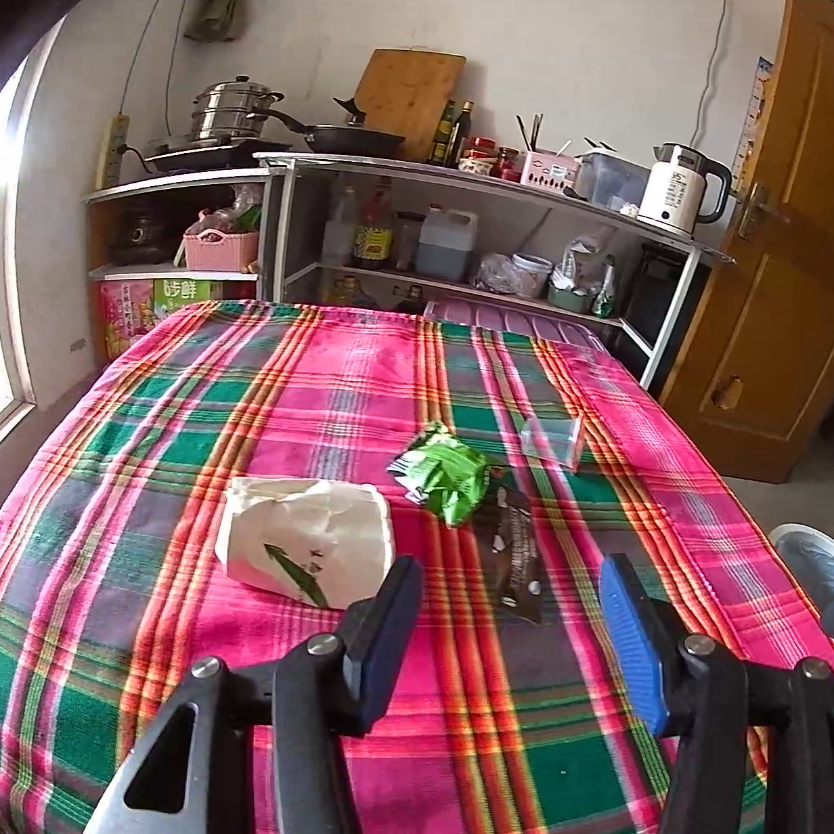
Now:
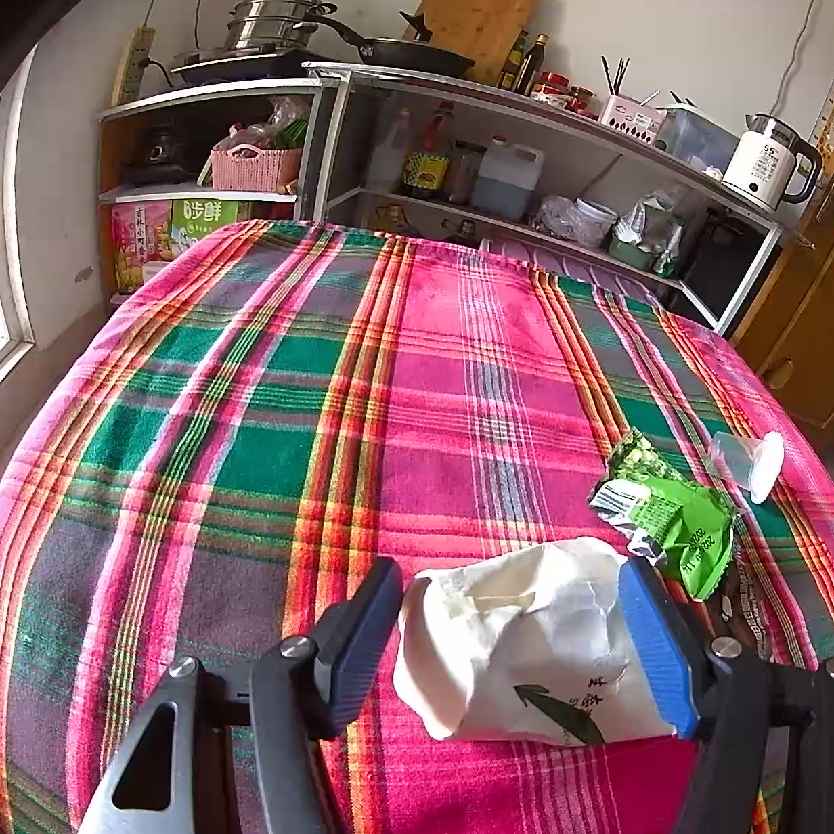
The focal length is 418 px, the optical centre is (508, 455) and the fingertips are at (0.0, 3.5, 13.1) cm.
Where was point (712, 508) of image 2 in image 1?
[467, 461]
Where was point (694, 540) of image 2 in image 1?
[454, 486]
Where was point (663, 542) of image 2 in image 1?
[426, 487]
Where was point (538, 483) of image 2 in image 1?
[356, 459]
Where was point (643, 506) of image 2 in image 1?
[418, 465]
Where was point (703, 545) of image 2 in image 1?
[462, 490]
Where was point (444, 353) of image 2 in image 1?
[317, 385]
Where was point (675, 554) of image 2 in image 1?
[436, 496]
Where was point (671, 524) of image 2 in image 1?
[433, 474]
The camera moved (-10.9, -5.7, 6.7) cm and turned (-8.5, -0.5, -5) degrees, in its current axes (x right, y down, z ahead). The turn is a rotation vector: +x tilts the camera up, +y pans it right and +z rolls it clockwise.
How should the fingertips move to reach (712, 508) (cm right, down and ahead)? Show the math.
Same point in image 1: (467, 461)
Lens distortion: too large to triangulate
Estimated depth ~ 16.6 cm
Right of the camera ~ 8.9 cm
Down from the camera ~ 2.3 cm
Offset = (right, down, depth) - fingertips = (8.9, 2.3, 16.6) - (0.0, 3.5, 13.1) = (8.9, -1.2, 3.5) cm
Would the fingertips close on that exact spot? no
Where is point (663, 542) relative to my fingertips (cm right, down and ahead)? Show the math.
Same point in image 1: (426, 487)
Lens distortion: small
With the camera's turn undone = (426, 487) rotated by (8.5, 0.5, 5) degrees = (430, 418)
Shift in x = 430 - 663 = -233 px
Pixels from centre = 430 - 508 = -78 px
Depth = (focal length * move right - pixels from centre * move ahead) / shift = (418 * (-10.9) - (-78) * 6.7) / (-233) = (-4556.2 - (-522.6)) / (-233) = -4033.6 / (-233) = 17.3 cm
Right of the camera ~ 6.8 cm
Down from the camera ~ 3.8 cm
Offset = (right, down, depth) - fingertips = (6.8, 3.8, 17.3) - (0.0, 3.5, 13.1) = (6.8, 0.3, 4.2) cm
Would the fingertips close on that exact spot? no
